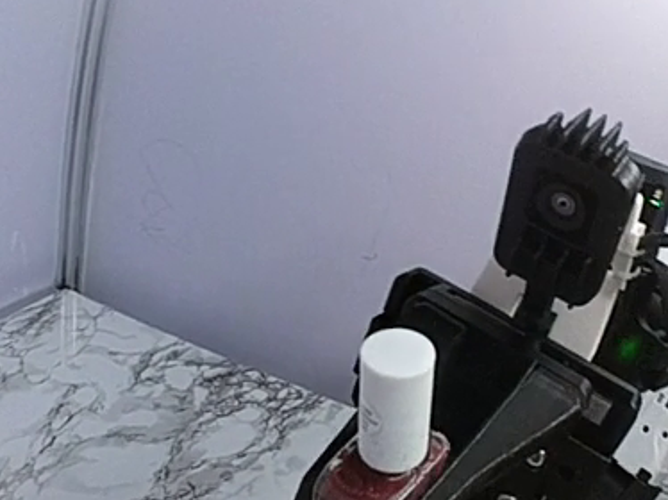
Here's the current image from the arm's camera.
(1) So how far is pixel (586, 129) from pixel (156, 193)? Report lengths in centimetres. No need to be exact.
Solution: 73
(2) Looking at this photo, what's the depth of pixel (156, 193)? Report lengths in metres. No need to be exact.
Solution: 0.82
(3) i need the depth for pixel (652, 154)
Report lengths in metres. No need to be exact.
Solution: 0.60
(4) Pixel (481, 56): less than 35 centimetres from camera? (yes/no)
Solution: No.
